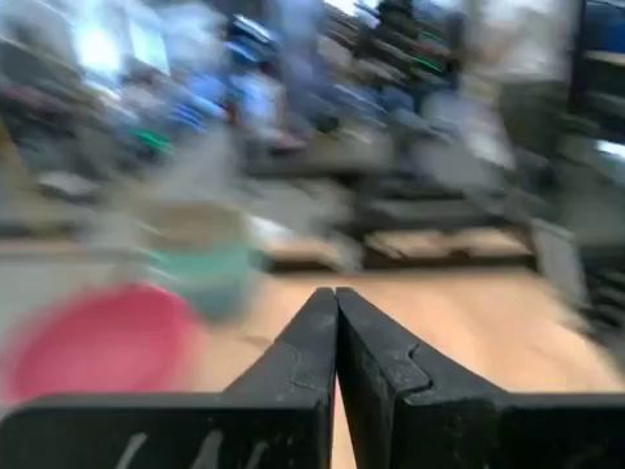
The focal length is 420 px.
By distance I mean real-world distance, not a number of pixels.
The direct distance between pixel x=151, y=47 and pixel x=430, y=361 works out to 4.06 m.
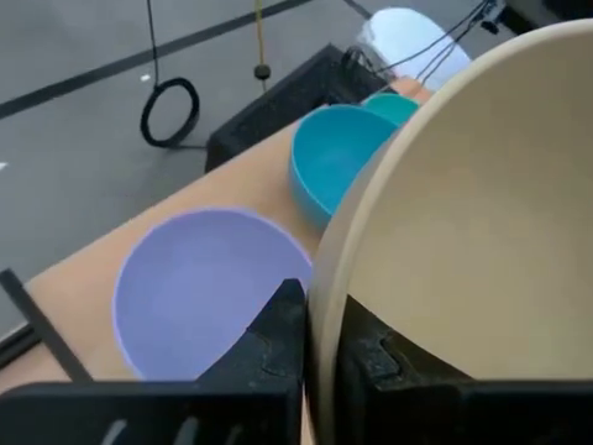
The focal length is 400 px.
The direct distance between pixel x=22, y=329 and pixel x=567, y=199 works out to 0.48 m.
